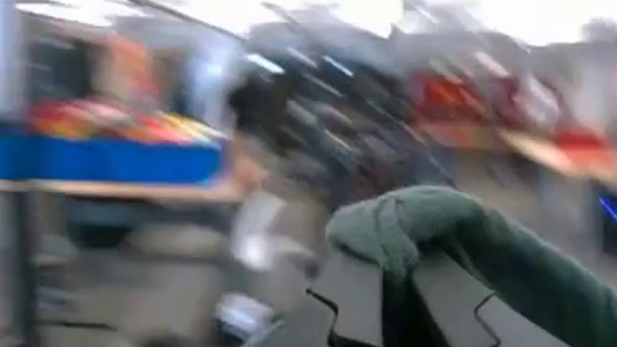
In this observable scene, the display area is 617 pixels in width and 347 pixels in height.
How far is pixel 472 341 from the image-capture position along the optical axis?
0.203 feet

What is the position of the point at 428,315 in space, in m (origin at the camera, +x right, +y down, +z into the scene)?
(0.016, 0.019, 0.070)

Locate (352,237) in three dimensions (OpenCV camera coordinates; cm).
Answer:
(0.8, 1.1, 9.1)

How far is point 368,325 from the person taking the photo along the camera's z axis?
0.217 ft

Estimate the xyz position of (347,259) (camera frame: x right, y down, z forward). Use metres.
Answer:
(0.006, 0.014, 0.087)

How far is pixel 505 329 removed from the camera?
6.4 cm

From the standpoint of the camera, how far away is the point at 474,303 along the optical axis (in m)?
0.071

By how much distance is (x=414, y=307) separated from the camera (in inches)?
3.05

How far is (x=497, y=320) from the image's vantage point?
67 millimetres

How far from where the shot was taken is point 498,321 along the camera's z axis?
0.066 m

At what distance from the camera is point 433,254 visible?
0.089m

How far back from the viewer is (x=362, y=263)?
8.6 centimetres
